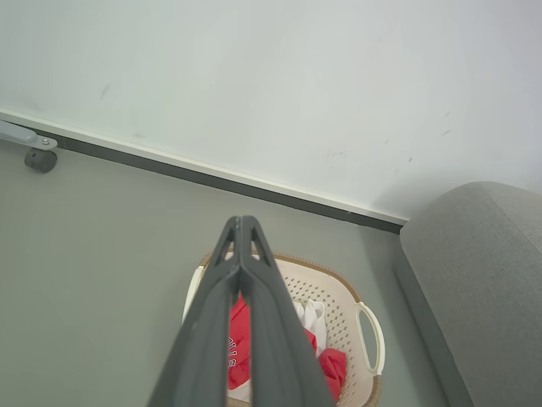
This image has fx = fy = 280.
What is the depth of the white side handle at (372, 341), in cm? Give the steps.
Actual span ~ 11.0 cm
Opposite edges: (363, 303), (380, 374)
Span in the image = sqrt((380 - 363)**2 + (374 - 303)**2) = 73 px
Distance from the camera = focal length * actual span / span in the image = 280 * 11.0 / 73 = 42.2 cm
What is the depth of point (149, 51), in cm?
53.5
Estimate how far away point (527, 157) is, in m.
0.68
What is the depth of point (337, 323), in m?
0.51
